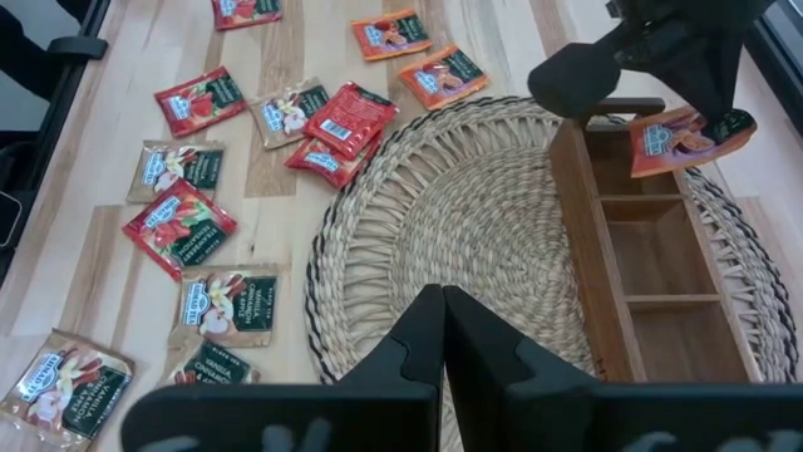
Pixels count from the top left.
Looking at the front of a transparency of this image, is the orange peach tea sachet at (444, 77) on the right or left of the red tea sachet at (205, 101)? right
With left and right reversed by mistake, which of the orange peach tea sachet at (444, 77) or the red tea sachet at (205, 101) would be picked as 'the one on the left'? the orange peach tea sachet
